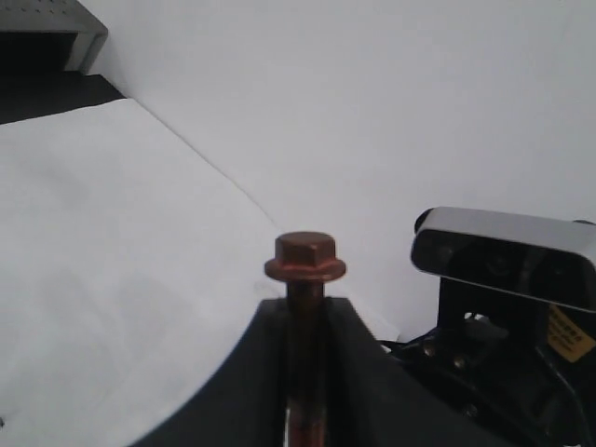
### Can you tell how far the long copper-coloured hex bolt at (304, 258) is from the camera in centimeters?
10.7 centimeters

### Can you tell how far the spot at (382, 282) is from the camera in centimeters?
69.5 centimeters

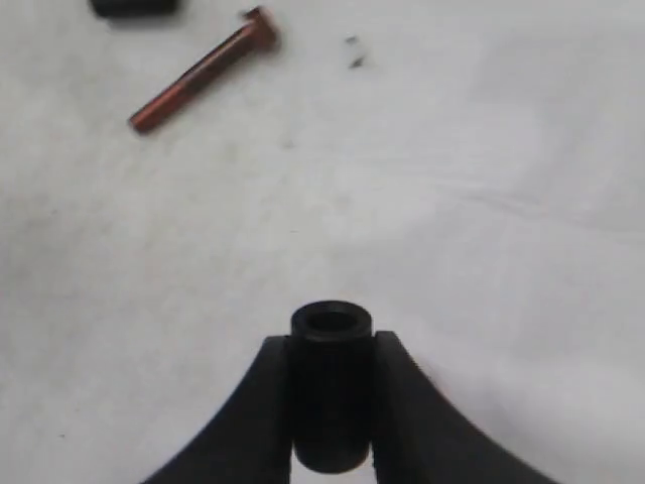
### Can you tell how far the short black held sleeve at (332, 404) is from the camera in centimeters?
10.1 centimeters

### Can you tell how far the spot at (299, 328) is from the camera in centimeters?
10.3 centimeters

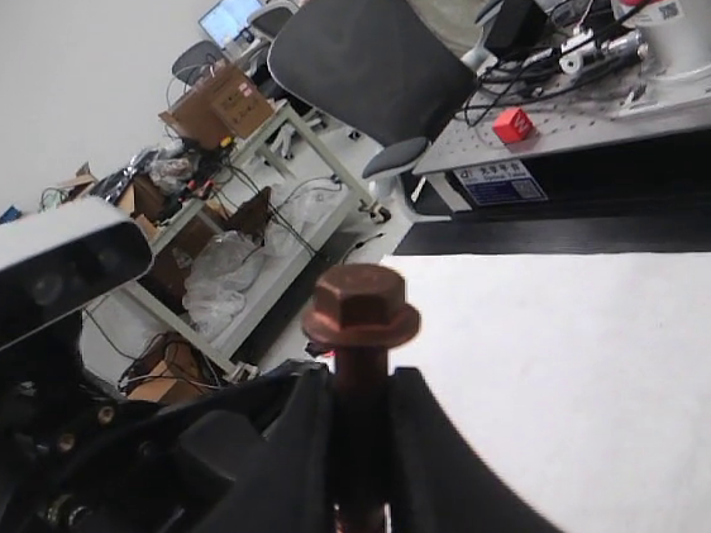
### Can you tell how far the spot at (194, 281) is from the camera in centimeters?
310.0 centimeters

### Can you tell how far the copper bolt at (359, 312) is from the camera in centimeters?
9.9 centimeters

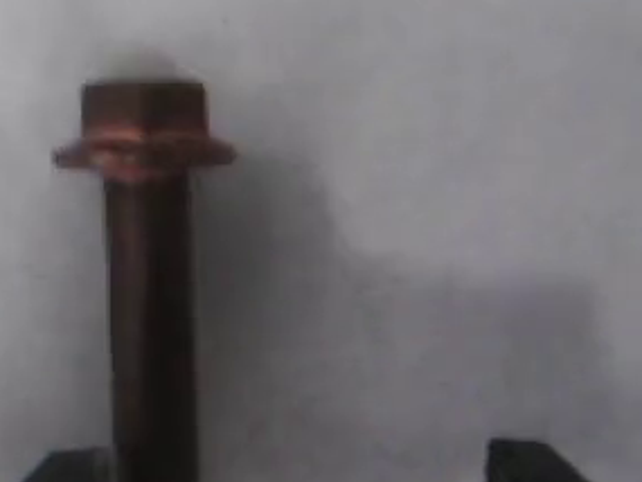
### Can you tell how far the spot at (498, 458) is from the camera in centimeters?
11.1 centimeters

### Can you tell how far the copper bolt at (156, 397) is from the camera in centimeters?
12.0 centimeters

